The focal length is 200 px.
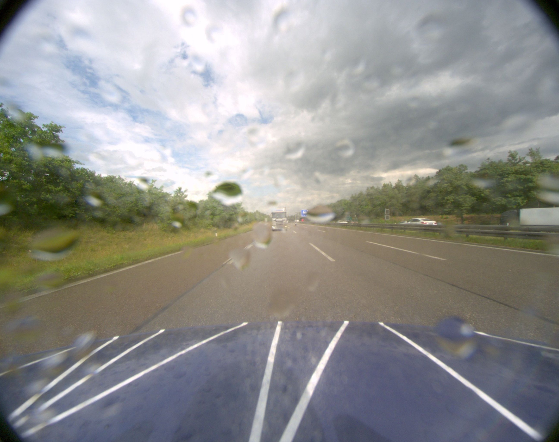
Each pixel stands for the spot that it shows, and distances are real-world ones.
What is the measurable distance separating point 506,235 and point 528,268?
5003mm

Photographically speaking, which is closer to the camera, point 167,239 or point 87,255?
point 87,255

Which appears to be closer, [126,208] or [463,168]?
[126,208]

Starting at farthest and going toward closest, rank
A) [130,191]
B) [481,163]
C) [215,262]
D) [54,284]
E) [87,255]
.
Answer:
[481,163], [130,191], [87,255], [215,262], [54,284]

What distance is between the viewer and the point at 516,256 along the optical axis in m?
7.46

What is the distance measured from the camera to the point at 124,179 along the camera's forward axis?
1998 centimetres

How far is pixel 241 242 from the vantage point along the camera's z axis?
51.9 ft

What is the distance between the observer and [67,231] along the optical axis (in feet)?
41.7

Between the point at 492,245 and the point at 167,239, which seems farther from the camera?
the point at 167,239

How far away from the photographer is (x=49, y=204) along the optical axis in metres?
11.9

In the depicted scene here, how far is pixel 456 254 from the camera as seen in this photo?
27.6ft

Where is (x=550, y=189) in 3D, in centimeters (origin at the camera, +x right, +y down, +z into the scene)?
(4981, -615, 3621)

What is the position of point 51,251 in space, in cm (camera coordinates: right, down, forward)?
(-1234, 154, 1055)

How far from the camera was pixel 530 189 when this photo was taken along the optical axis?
3852 cm

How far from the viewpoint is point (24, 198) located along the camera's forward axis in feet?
36.3

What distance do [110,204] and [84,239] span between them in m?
4.10

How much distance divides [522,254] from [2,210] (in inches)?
1058

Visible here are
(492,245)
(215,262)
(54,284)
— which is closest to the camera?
(54,284)

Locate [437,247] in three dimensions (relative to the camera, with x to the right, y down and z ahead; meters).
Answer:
(8.42, 1.28, 10.58)

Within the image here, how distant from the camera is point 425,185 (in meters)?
76.1

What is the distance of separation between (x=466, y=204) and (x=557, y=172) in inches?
537

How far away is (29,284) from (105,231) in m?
12.1

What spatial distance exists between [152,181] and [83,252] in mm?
14861
